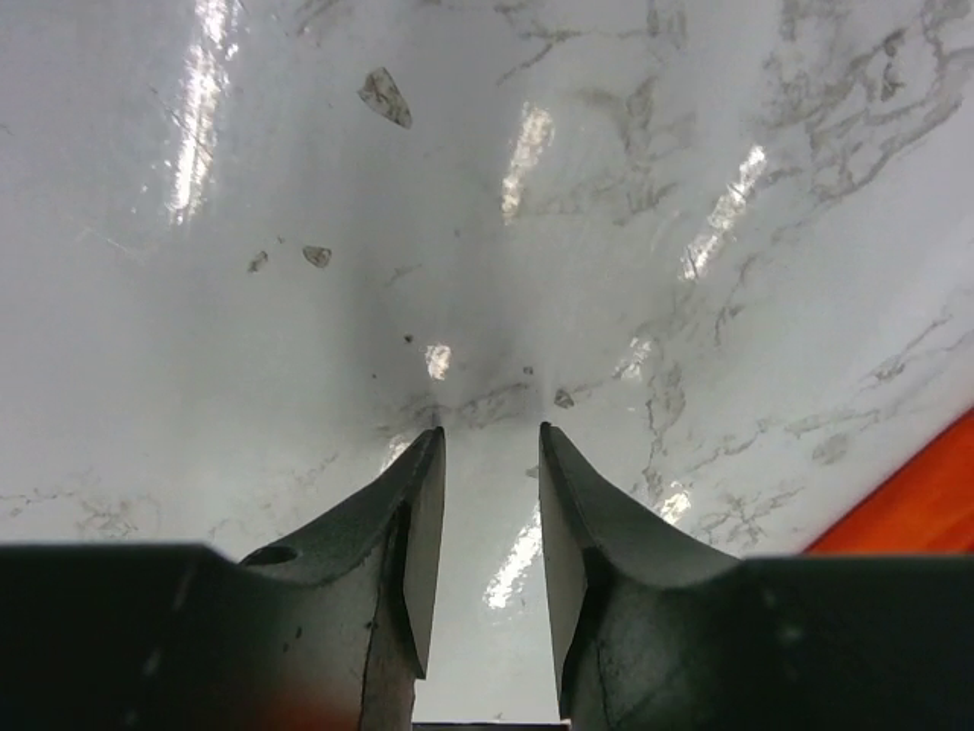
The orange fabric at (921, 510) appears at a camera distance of 196 mm.
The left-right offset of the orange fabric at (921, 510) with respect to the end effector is 143 mm right.
